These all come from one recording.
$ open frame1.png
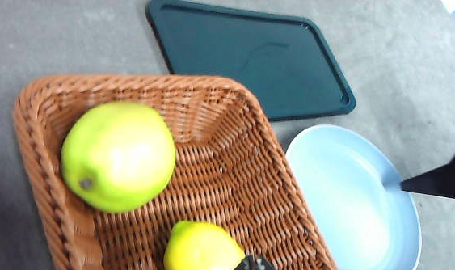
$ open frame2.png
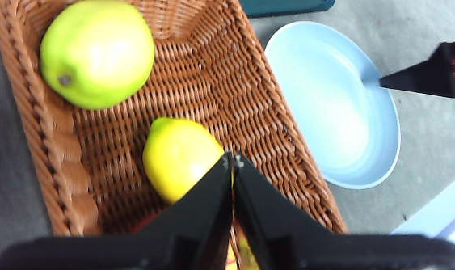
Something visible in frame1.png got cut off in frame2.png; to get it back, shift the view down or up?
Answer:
Up.
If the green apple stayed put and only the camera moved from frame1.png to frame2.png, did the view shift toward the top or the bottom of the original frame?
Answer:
The bottom.
